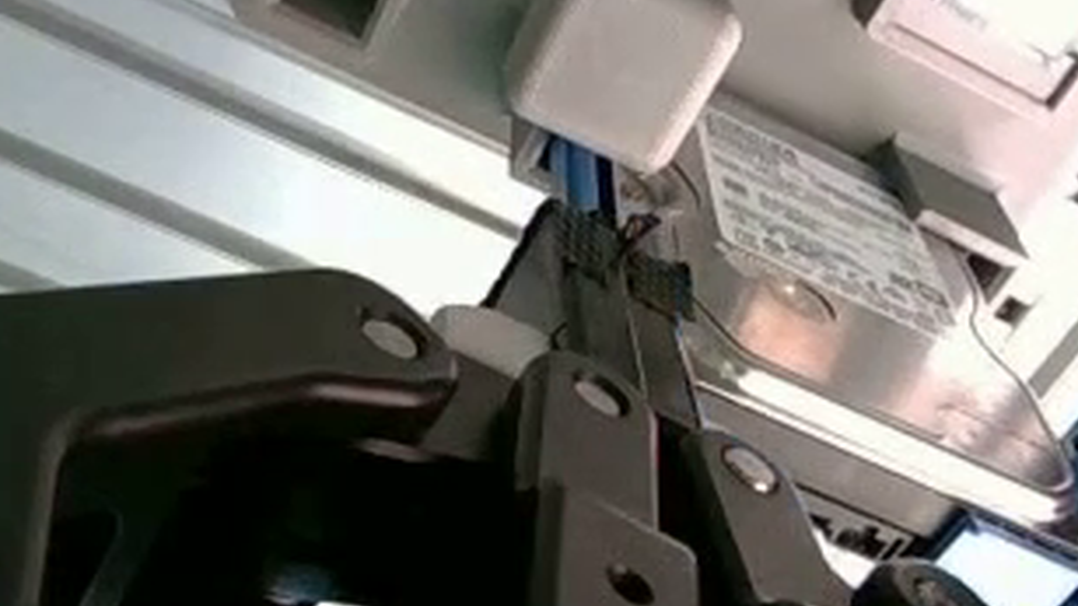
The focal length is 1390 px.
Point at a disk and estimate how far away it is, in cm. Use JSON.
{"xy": [848, 250], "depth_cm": 29.6}
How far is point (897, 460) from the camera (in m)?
0.24
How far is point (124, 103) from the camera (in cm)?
36.6
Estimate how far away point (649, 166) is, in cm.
21.9
